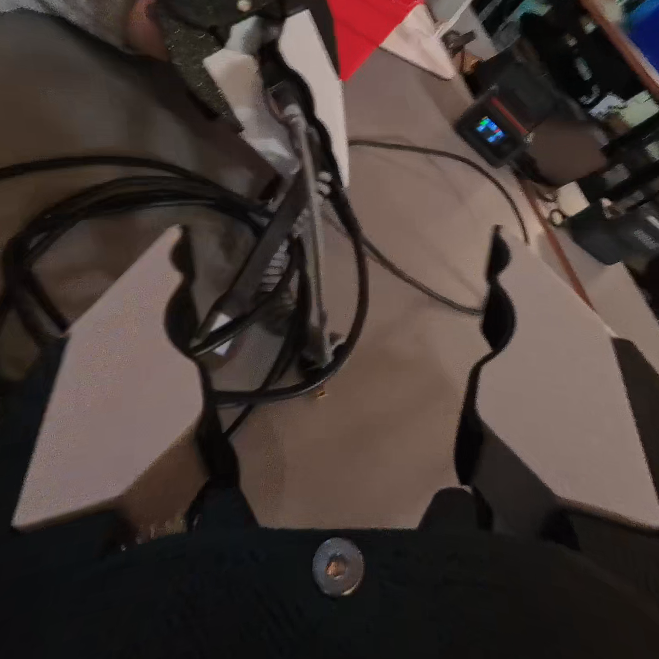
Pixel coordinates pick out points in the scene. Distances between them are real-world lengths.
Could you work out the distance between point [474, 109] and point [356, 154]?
About 0.194 meters.
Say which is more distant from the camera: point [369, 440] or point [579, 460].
Point [369, 440].
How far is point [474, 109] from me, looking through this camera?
About 0.461 meters.
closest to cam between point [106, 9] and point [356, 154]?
Point [106, 9].
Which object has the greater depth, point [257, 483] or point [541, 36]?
Point [541, 36].
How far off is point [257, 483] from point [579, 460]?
About 0.179 meters.
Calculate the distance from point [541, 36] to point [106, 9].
About 2.668 meters.
